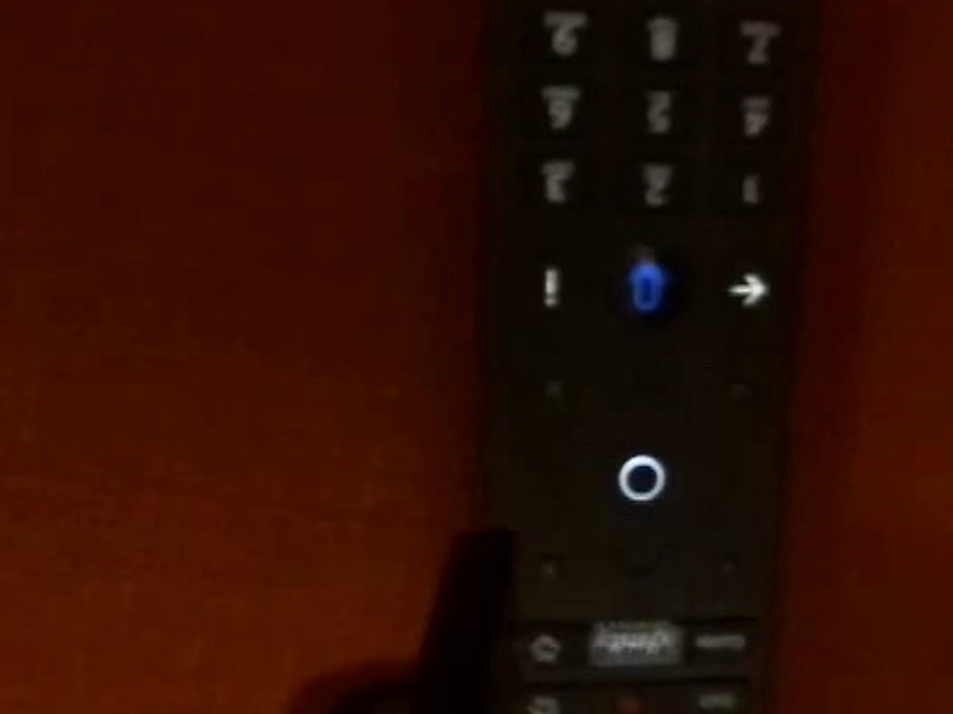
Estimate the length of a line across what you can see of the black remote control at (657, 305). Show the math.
True size ≈ 4.5 cm
Edges: (484, 298), (792, 312)
Size in pixels = √((792 - 484)² + (312 - 298)²) = 308 px
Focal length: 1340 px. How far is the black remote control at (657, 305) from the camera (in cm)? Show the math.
Distance = focal length · true size / size in pixels = 1340 · 4.5 / 308 = 19.6 cm
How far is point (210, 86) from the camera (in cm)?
19.3
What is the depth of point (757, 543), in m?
0.201
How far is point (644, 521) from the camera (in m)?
0.198
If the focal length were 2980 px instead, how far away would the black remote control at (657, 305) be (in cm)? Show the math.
Distance = focal length · true size / size in pixels = 2980 · 4.5 / 308 = 43.5 cm
